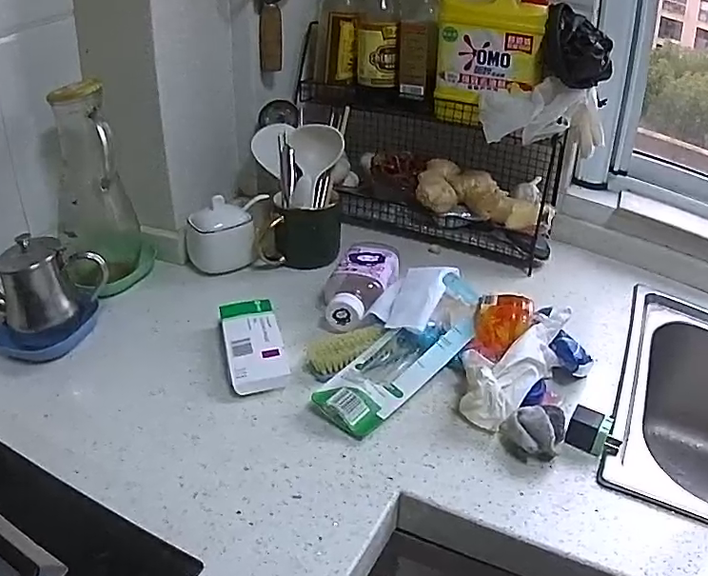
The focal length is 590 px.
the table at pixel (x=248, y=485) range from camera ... 43.0cm
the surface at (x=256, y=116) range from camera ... 78.0cm
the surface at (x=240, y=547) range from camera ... 37.9cm
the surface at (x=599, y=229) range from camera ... 81.5cm
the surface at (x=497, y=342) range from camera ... 56.2cm
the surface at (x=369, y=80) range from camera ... 79.6cm
